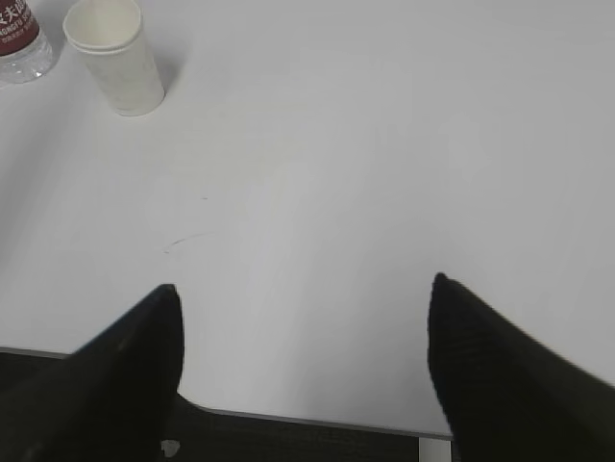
Operator: What's the left-right separation from the fingertips to the cup in centimetres?
Robot: 17.5 left
Operator: Please tell me the depth of the cup as seen from the camera. Give it in centimetres. Digits only.
Robot: 43.0
Operator: From the wrist camera's point of view, how high or low is the cup relative to the gripper's aim in centimetres?
Robot: 4.7 up
